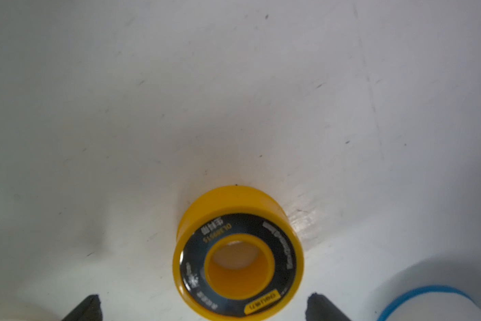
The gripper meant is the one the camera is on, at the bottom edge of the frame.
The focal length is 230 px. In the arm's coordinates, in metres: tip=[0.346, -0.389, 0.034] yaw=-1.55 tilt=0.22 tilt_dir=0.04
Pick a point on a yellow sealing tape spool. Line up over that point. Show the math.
Yellow sealing tape spool: at (239, 257)
Where the gripper would land: (212, 296)
Gap right in the picture ~ 0.013 m
Gap up in the picture ~ 0.012 m
Picture right, in the arm's axes = (cos(yaw), sin(yaw)) = (cos(-1.55), sin(-1.55)) = (0.021, -1.000)
Picture up, in the arm's axes = (-sin(yaw), cos(yaw)) = (1.000, 0.021)
Move = gap right * picture right + gap up * picture up = 0.013 * (0.021, -1.000) + 0.012 * (1.000, 0.021) = (0.012, -0.013) m
New position = tip + move = (0.346, -0.389) + (0.012, -0.013) = (0.358, -0.402) m
Length of the move = sqrt(0.012**2 + (-0.013)**2) = 0.018 m
Already lined up (within 0.02 m)? 0.018 < 0.02, so yes
